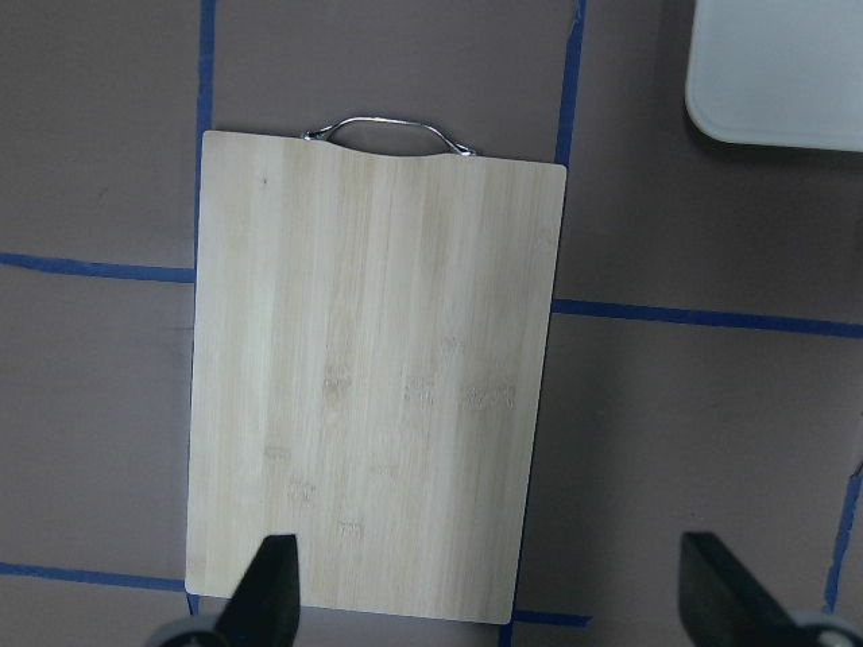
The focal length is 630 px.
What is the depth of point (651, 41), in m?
0.410
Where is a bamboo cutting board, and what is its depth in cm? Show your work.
Location: (372, 297)
Opposite edges: (339, 608), (384, 156)
Span in the image = sqrt((384 - 339)^2 + (608 - 156)^2) = 454 px
Actual span ≈ 32.8 cm
Depth = focal length * actual span / span in the image = 630 * 32.8 / 454 = 45.5 cm
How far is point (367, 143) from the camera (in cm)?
42.4
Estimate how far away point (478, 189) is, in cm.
42.0
